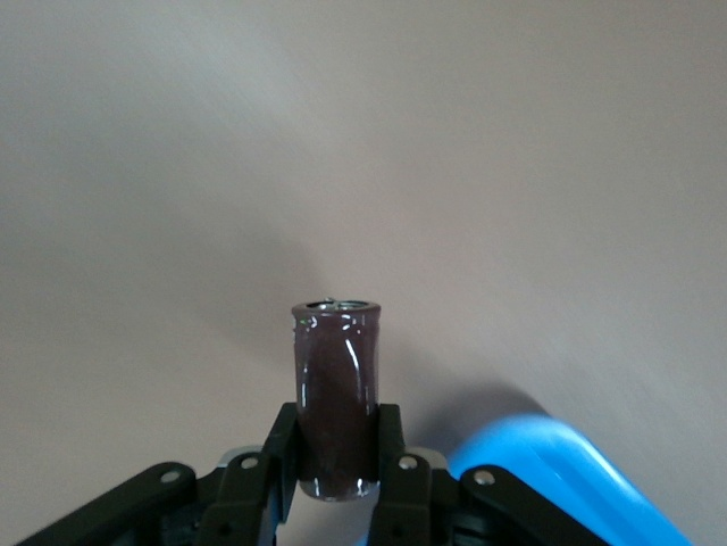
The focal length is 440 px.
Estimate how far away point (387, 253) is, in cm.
22.8
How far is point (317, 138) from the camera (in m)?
0.226
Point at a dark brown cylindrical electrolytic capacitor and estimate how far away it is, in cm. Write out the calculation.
Position in the image: (336, 332)
Edge pixels: (297, 399), (376, 399)
Span in the image = 376 − 297 = 79 px
Physical span ≈ 2.6 cm
Distance from the camera = focal length × physical span ÷ span in the image = 440 × 2.6 ÷ 79 = 14.5 cm
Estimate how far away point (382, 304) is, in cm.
22.9
